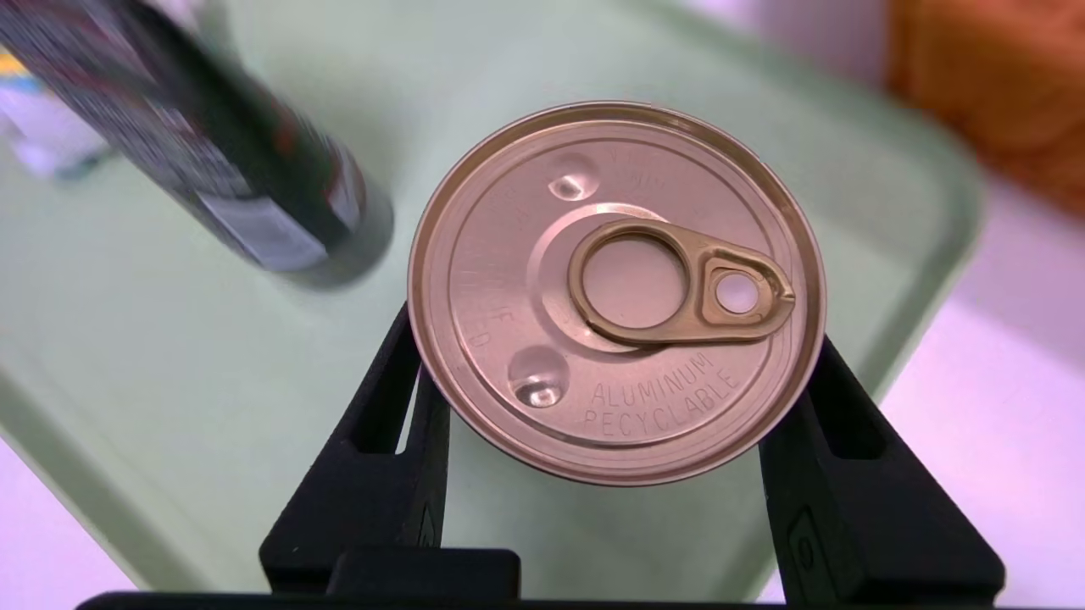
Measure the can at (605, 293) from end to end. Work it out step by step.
Physical size ≈ 7.0 cm
Edge pixels: (409, 293), (825, 293)
Apparent size = 825 − 409 = 416 px
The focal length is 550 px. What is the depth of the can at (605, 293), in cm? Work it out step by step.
Depth = focal length × physical size ÷ apparent size = 550 × 7.0 ÷ 416 = 9.3 cm
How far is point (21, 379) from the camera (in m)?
0.20
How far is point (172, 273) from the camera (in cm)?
20.8
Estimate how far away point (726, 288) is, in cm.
9.1
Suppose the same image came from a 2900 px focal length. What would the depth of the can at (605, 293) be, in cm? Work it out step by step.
Depth = focal length × physical size ÷ apparent size = 2900 × 7.0 ÷ 416 = 48.8 cm
